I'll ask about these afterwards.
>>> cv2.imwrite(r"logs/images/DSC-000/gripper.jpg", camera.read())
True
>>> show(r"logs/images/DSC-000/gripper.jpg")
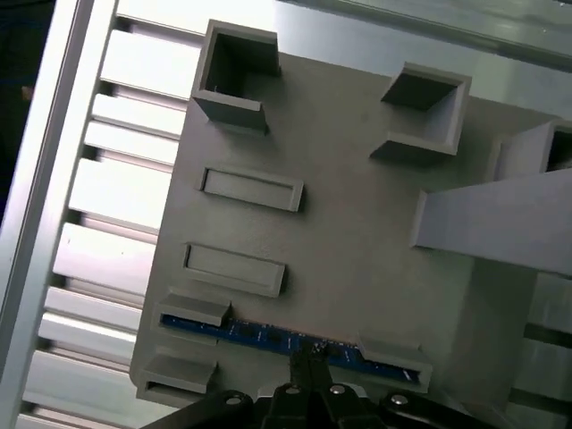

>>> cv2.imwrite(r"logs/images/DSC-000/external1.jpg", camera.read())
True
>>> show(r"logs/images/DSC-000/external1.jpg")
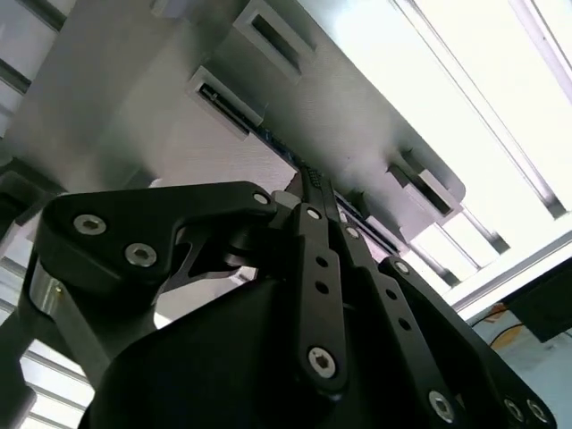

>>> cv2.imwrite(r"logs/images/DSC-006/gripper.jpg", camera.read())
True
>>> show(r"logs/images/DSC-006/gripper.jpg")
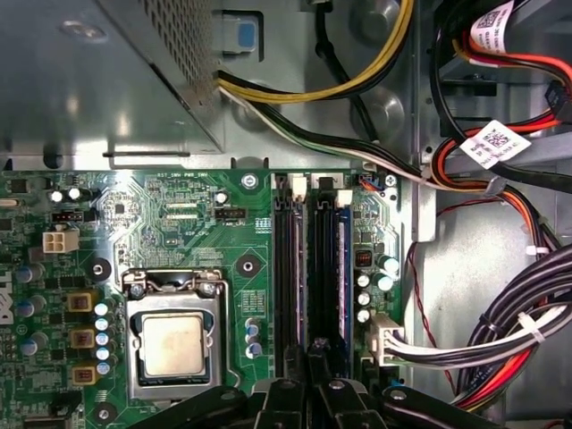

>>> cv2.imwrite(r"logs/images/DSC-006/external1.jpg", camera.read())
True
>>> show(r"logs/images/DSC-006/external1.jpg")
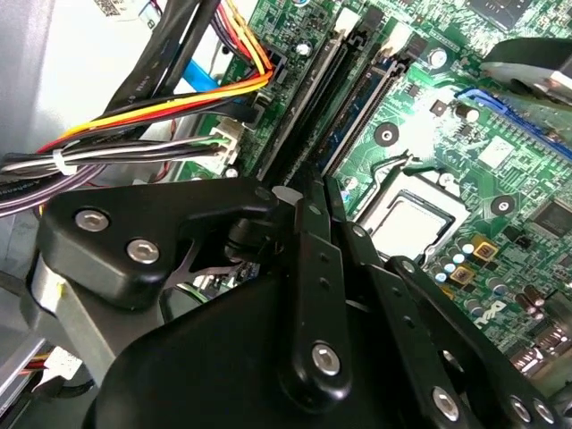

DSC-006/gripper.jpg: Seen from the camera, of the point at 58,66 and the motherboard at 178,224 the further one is the motherboard at 178,224.
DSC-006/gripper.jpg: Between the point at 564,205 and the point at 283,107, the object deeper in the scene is the point at 283,107.
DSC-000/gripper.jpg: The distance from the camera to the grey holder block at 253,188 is 193 mm.
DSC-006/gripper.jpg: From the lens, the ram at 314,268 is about 179 mm away.
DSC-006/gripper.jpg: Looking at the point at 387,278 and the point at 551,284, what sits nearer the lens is the point at 551,284.
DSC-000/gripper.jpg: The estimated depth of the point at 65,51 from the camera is 210 mm.
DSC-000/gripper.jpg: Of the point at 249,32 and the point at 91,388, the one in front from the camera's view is the point at 249,32.
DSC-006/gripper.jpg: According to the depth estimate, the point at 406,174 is 174 mm from the camera.
